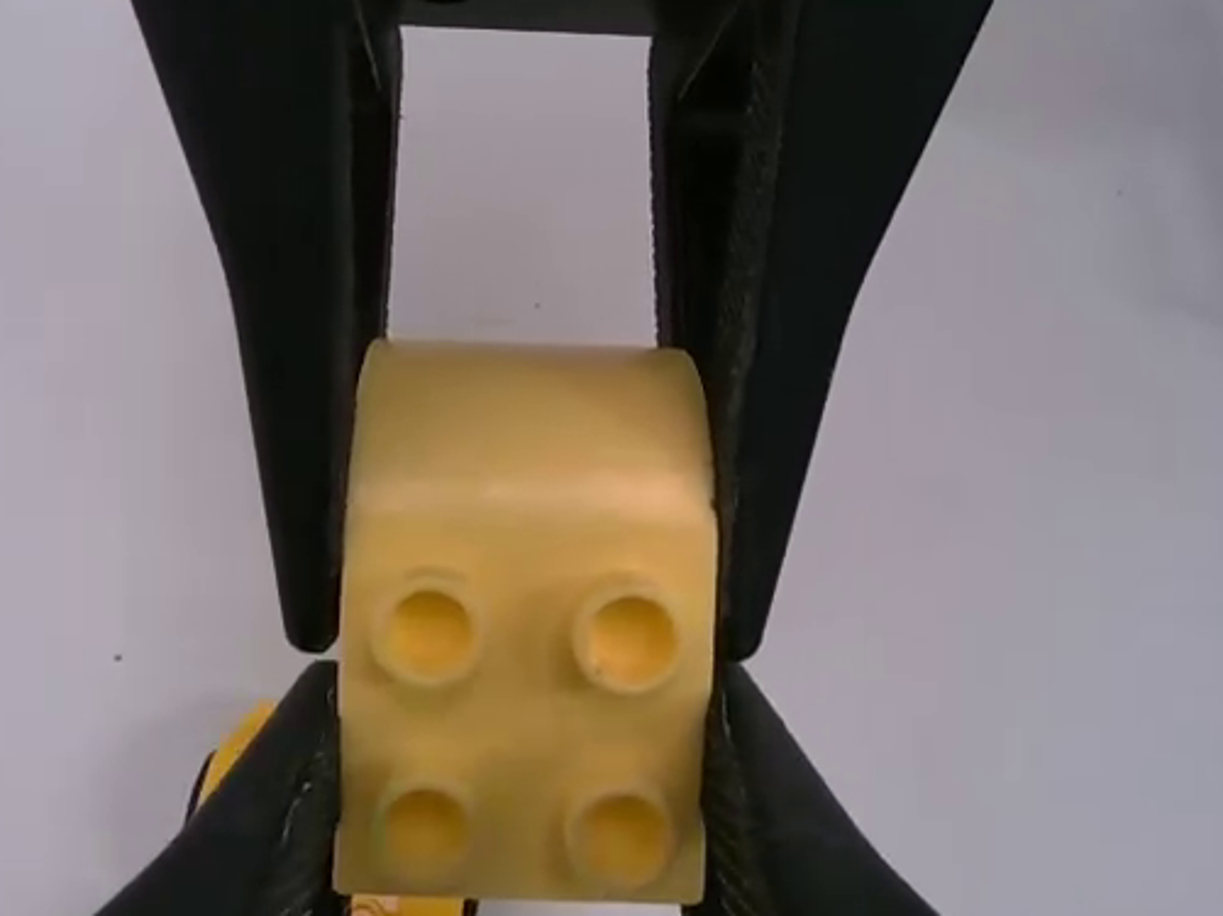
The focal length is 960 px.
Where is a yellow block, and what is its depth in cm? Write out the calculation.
Pixel: (528, 511)
Edges: (519, 898), (536, 349)
Size in pixels = sqrt((536 - 519)**2 + (898 - 349)**2) = 549 px
Actual size ~ 4.9 cm
Depth = focal length * actual size / size in pixels = 960 * 4.9 / 549 = 8.6 cm
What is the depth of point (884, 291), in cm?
29.8
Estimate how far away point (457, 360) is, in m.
0.091
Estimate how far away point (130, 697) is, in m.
0.228
